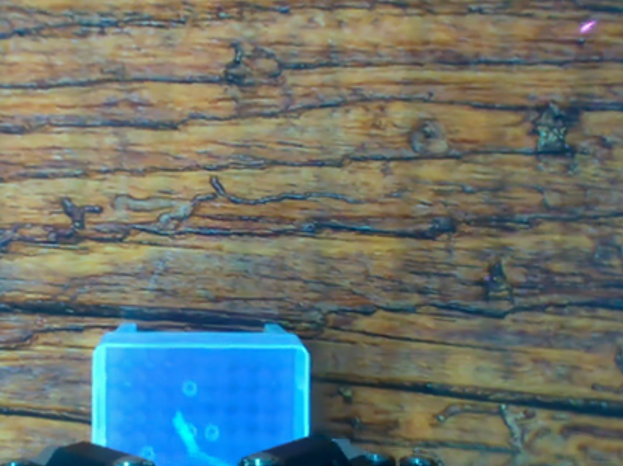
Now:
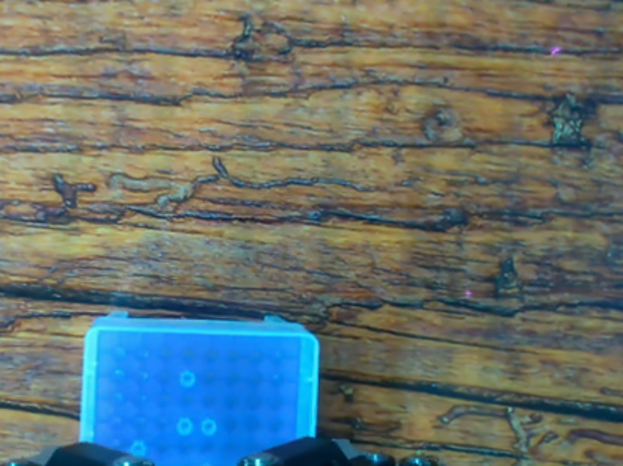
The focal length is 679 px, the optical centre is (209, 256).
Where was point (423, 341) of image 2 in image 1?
[417, 344]
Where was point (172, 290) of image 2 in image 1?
[177, 302]
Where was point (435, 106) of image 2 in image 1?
[421, 120]
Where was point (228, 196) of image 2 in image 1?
[226, 213]
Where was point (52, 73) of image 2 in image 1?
[57, 104]
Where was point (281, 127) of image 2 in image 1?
[274, 146]
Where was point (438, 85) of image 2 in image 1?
[423, 100]
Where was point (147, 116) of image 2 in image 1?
[147, 141]
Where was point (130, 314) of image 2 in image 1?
[138, 326]
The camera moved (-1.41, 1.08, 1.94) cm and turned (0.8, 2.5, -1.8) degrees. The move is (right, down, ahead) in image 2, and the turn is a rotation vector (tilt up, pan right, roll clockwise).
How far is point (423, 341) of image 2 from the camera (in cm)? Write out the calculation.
Match in image 1: (417, 344)
Lens distortion: small
Corrected for the turn = (417, 344) rotated by (-0.8, -2.5, 1.8) degrees = (382, 358)
Parallax in x = 382 − 423 = -41 px
Pixels from centre = 382 − 209 = 173 px
Depth = (focal length × move right − pixels from centre × move ahead) / parallax = (679 × (-1.41) − 173 × 1.94) / (-41) = (-957.39 − 335.62) / (-41) = -1293.01 / (-41) = 31.5 cm
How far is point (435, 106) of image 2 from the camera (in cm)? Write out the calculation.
Match in image 1: (421, 120)
Lens distortion: small
Corrected for the turn = (421, 120) rotated by (-0.8, -2.5, 1.8) degrees = (392, 138)
Parallax in x = 392 − 435 = -43 px
Pixels from centre = 392 − 209 = 183 px
Depth = (focal length × move right − pixels from centre × move ahead) / parallax = (679 × (-1.41) − 183 × 1.94) / (-43) = (-957.39 − 355.02) / (-43) = -1312.41 / (-43) = 30.5 cm
